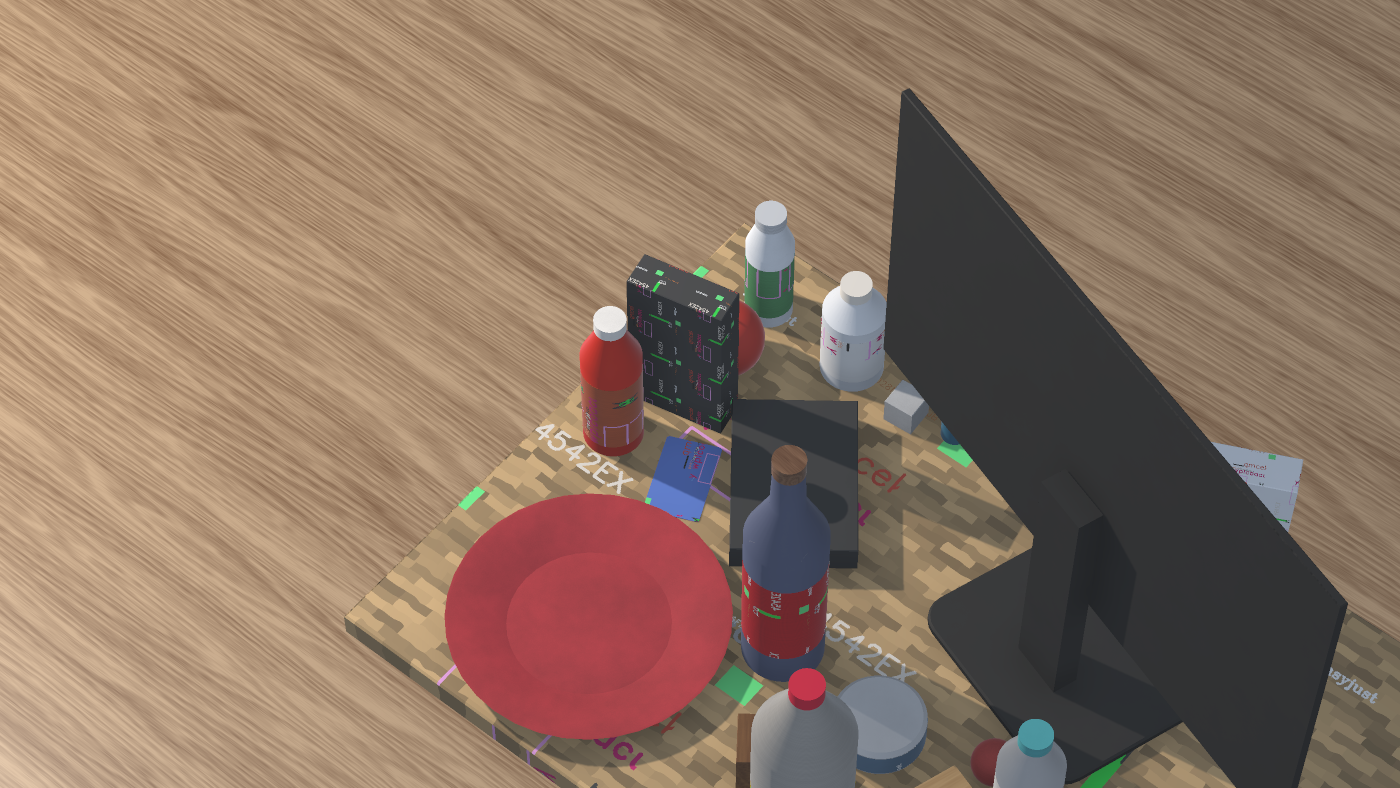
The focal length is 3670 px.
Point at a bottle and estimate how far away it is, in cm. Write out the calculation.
Location: (804, 737)
Opposite edges: (752, 728), (857, 728)
Apparent size = 857 - 752 = 105 px
True size ≈ 8.5 cm
Distance from the camera = focal length * true size / apparent size = 3670 * 8.5 / 105 = 297.1 cm
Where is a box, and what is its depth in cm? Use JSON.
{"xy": [826, 465], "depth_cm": 339.8}
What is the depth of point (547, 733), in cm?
324.8
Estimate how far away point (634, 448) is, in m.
3.444
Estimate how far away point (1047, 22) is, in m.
4.650
